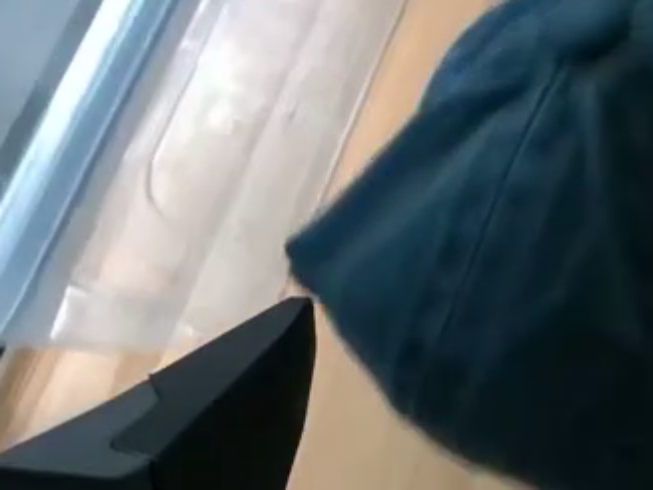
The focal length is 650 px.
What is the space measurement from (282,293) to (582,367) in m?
0.205

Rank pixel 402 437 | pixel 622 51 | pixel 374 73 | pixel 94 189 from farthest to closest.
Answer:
pixel 374 73
pixel 402 437
pixel 94 189
pixel 622 51

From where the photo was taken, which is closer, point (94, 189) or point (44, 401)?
point (94, 189)

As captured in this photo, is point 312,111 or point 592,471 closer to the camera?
point 592,471

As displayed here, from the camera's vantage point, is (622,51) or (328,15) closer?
(622,51)

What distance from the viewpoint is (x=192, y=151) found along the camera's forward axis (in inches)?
14.01

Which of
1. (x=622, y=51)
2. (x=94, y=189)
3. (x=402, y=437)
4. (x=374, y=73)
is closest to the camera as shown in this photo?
(x=622, y=51)

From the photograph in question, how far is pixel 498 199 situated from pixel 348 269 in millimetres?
31

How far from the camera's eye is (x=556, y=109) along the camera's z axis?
0.105 meters

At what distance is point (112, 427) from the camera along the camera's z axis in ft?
0.222

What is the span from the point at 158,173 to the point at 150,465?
0.316 metres

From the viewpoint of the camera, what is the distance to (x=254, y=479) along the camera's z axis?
0.275ft

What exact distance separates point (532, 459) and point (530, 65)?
2.80 inches

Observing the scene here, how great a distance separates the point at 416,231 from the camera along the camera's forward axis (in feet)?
0.372

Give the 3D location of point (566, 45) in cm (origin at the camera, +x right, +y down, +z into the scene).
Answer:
(4.2, -3.5, 10.7)

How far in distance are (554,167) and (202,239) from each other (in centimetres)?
25.1

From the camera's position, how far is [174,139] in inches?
14.33

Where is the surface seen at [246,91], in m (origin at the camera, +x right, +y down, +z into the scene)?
(-0.041, -0.082, 0.352)

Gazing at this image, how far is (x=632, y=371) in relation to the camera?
0.106 m

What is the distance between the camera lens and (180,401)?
72 millimetres

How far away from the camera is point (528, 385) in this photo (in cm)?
11.0

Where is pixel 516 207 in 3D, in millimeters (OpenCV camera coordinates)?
(32, -6, 106)
